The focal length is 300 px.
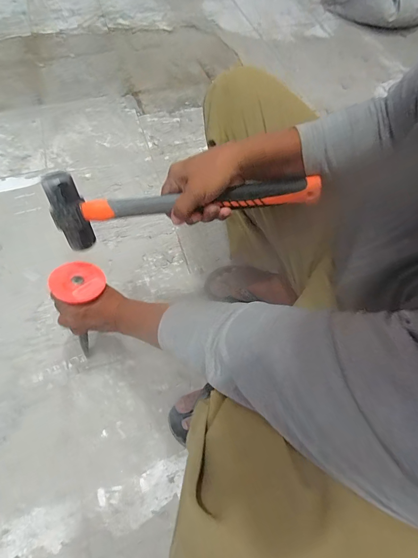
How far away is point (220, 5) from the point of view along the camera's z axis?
138.3 centimetres

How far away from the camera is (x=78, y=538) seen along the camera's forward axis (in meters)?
0.480

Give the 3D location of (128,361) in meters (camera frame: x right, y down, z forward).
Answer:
(-0.169, 0.175, 0.625)

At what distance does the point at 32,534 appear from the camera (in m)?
0.484

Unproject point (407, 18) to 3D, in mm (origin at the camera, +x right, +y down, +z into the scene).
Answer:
(871, -1145, 1302)

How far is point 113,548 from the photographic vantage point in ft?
1.566

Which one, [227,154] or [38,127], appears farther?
[38,127]

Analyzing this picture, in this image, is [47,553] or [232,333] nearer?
[232,333]

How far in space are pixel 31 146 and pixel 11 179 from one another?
13.2 cm

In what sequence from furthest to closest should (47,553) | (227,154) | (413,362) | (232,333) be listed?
(47,553) > (227,154) > (232,333) > (413,362)

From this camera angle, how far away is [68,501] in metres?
0.507

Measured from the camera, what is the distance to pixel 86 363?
23.98 inches

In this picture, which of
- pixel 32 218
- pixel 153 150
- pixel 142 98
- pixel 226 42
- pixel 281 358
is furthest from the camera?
pixel 226 42

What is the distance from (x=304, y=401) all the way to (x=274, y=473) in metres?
0.045

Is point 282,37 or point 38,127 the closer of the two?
point 38,127

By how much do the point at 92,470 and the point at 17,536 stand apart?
137 millimetres

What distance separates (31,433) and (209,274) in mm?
473

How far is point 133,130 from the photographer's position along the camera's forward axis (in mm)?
950

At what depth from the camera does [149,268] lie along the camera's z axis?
2.347ft

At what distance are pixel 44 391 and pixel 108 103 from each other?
36.20 inches

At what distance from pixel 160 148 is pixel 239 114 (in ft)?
1.687

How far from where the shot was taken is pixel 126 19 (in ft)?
4.222

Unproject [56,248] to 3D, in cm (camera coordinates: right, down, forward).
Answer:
(-37.1, -7.3, 72.1)
